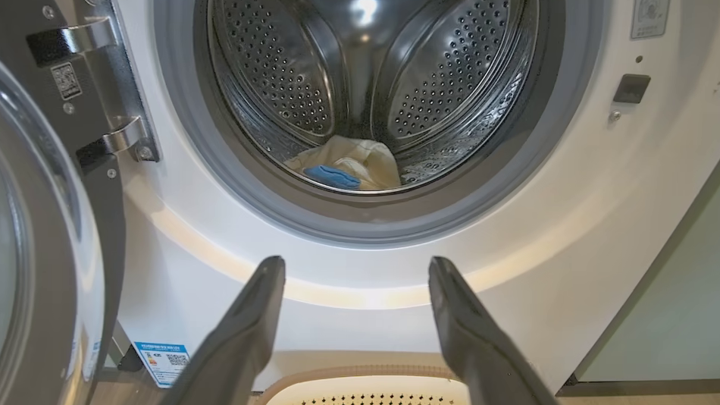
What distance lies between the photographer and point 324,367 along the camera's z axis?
1.624 feet

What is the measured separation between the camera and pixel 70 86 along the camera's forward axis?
0.239 meters

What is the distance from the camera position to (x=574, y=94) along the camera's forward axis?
0.292 meters

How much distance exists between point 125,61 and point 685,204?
49.0 centimetres

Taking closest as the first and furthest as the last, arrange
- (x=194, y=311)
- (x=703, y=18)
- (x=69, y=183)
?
(x=69, y=183), (x=703, y=18), (x=194, y=311)

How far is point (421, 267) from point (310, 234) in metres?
0.125

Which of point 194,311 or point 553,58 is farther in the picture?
point 194,311

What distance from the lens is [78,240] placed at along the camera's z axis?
170mm

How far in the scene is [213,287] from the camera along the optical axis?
1.326 feet

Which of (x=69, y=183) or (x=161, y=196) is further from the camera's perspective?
(x=161, y=196)

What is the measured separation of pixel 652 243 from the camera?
0.361 meters

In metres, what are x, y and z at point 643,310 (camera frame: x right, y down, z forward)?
(0.329, 0.126, 0.420)

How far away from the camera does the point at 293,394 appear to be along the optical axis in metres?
0.442

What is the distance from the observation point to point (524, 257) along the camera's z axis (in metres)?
0.381

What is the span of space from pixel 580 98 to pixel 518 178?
0.267 ft

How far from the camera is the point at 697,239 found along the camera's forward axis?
358mm

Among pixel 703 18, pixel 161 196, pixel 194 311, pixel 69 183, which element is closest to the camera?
pixel 69 183

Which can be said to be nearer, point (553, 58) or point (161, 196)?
point (553, 58)

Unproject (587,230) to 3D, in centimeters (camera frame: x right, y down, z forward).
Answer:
(21.5, 2.7, 34.9)

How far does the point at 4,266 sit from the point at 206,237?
175 millimetres

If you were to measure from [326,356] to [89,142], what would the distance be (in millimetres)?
359

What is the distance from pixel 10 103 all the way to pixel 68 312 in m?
0.113

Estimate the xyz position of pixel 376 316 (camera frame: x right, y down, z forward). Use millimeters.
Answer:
(19, 134, 431)
